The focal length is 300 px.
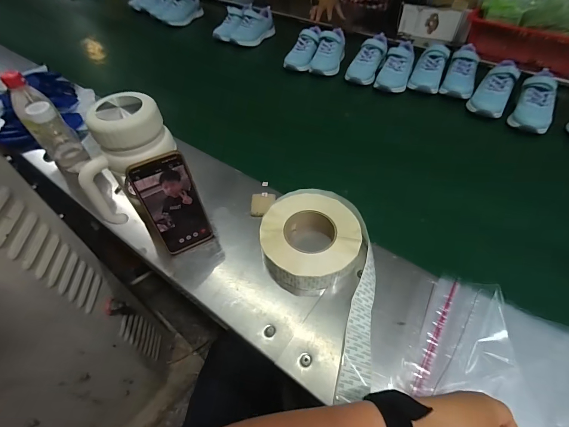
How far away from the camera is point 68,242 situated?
1.815ft

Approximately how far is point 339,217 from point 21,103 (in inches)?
22.89

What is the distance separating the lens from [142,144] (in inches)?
15.15

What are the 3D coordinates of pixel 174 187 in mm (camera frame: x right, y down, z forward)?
(-156, -37, 424)

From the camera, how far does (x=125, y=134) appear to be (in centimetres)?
36.4

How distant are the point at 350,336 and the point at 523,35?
95.1 cm

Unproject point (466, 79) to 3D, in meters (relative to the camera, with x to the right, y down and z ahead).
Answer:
(0.472, -0.347, 0.776)

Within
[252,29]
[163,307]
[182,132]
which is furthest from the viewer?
[163,307]

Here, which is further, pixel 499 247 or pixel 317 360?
pixel 499 247

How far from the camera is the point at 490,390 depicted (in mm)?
349

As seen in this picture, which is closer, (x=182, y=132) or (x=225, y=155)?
(x=182, y=132)

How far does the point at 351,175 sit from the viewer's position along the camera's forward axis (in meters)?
0.910

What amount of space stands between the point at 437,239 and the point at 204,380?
61.7cm

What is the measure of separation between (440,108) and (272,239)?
2.107 ft

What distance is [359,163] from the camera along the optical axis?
902 millimetres

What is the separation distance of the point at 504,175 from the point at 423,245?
9.37 inches

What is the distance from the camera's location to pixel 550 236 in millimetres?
542

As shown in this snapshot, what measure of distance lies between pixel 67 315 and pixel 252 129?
24.83 inches

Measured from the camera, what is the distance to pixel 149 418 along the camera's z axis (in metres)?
0.911

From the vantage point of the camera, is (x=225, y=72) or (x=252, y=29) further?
(x=252, y=29)

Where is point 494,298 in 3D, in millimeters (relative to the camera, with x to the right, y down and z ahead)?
(264, 107, 376)

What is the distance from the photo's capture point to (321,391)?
35.5cm

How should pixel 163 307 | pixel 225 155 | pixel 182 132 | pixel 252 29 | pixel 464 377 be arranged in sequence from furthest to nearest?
pixel 163 307 > pixel 252 29 > pixel 225 155 > pixel 182 132 > pixel 464 377
